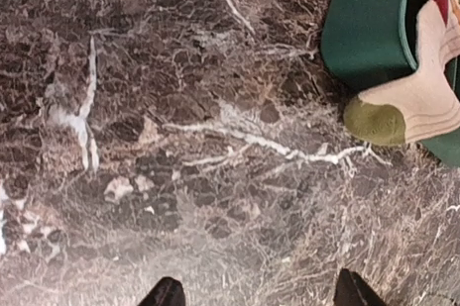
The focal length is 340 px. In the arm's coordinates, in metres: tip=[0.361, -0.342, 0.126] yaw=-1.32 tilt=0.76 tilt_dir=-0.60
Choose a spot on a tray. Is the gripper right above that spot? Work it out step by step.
Tray: at (370, 11)
Where the gripper would land: (142, 212)
Gap right in the picture ≈ 0.133 m
Gap up in the picture ≈ 0.125 m
Picture right, in the arm's axes = (cos(yaw), sin(yaw)) = (cos(-1.32), sin(-1.32)) = (0.248, -0.969)
Picture up, in the arm's axes = (-sin(yaw), cos(yaw)) = (0.969, 0.248)
Move = gap right × picture right + gap up × picture up = 0.133 × (0.248, -0.969) + 0.125 × (0.969, 0.248) = (0.154, -0.098) m
Goal = tip + move = (0.361, -0.342) + (0.154, -0.098) = (0.515, -0.440) m
Distance to move = √(0.154² + (-0.098)²) = 0.183 m
Lined up (within 0.02 m)? 0.183 ≥ 0.02, so no
